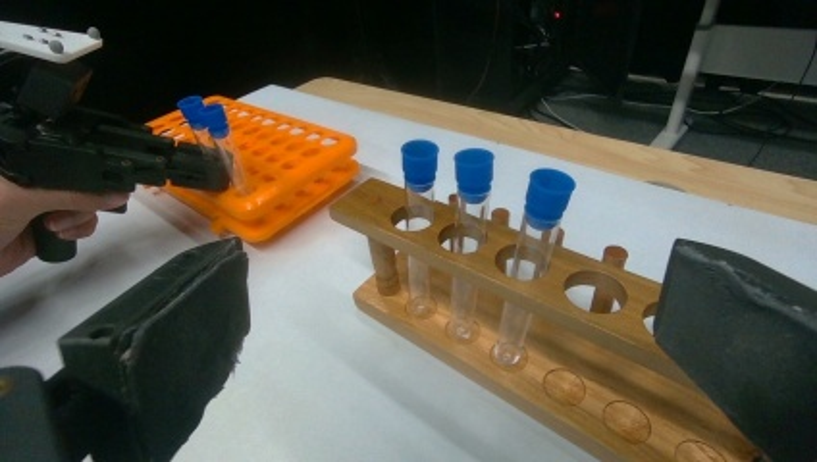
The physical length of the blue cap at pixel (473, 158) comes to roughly 0.02 metres.
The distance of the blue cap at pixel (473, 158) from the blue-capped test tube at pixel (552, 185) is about 0.03 metres.
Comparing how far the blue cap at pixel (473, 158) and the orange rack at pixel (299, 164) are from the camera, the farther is the orange rack.
